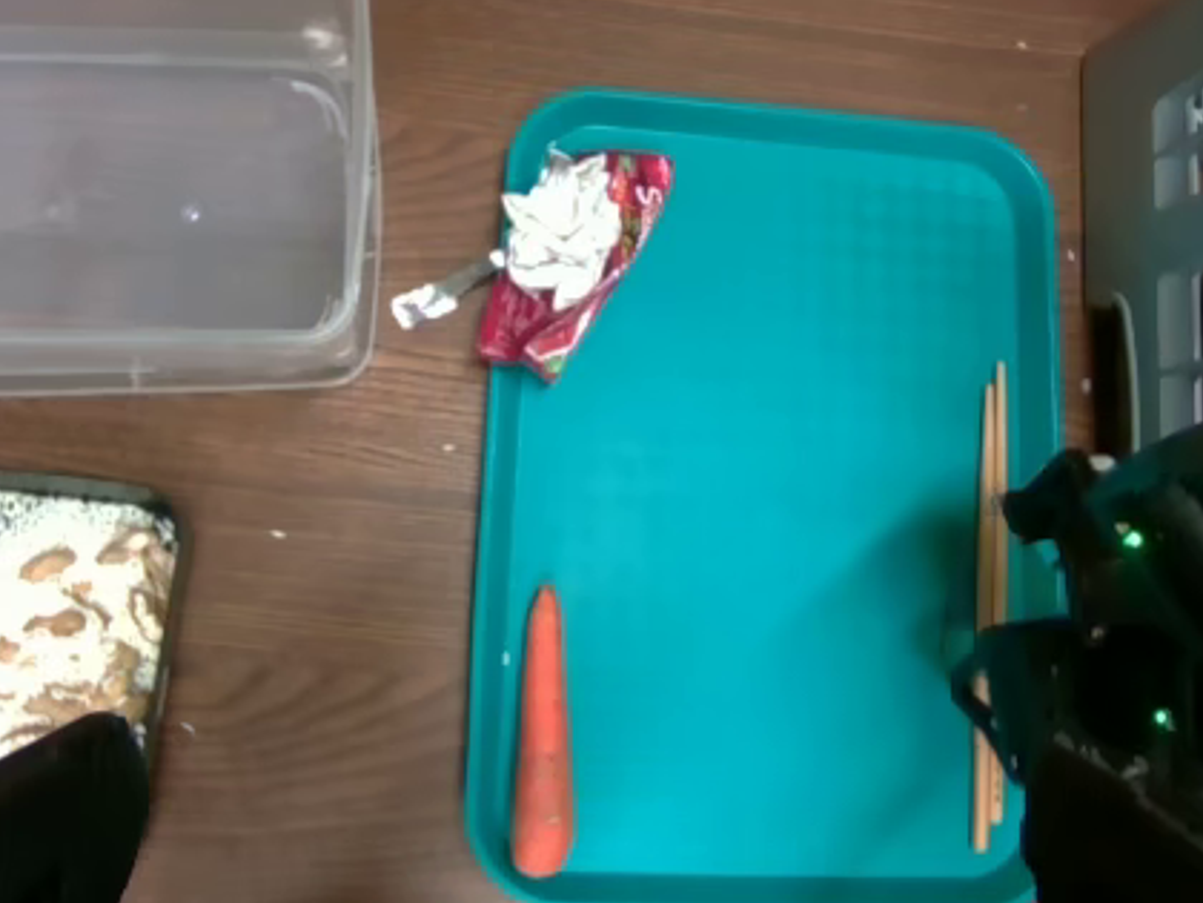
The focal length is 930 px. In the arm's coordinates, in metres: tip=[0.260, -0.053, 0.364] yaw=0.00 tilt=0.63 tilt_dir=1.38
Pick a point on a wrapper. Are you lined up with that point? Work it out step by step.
Wrapper: at (562, 230)
Spot straight below the gripper: (481, 631)
Gap right in the picture ≈ 0.033 m
Gap up in the picture ≈ 0.194 m
Picture right, in the arm's axes = (cos(yaw), sin(yaw)) = (cos(0.00), sin(0.00)) = (1.000, 0.000)
Picture up, in the arm's axes = (-sin(yaw), cos(yaw)) = (0.000, 1.000)
Move = gap right * picture right + gap up * picture up = 0.033 * (1.000, 0.000) + 0.194 * (0.000, 1.000) = (0.033, 0.194) m
Goal = tip + move = (0.260, -0.053) + (0.033, 0.194) = (0.293, 0.141) m
Distance to move = sqrt(0.033^2 + 0.194^2) = 0.197 m
Lined up (within 0.02 m)? 0.197 >= 0.02, so no
